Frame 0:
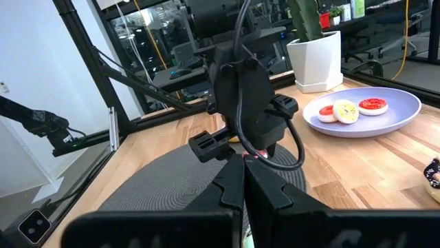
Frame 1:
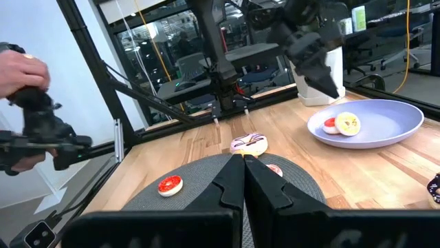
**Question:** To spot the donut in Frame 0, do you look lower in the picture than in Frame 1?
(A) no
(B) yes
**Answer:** A

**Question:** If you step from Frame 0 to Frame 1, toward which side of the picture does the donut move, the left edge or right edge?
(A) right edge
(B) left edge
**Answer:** B

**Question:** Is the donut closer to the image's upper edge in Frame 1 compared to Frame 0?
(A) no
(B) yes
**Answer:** A

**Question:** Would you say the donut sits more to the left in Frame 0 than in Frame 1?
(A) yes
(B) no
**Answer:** B

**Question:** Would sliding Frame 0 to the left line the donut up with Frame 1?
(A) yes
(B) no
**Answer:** A

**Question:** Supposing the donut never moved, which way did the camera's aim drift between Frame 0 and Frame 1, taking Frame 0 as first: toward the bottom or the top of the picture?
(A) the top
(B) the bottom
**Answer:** A

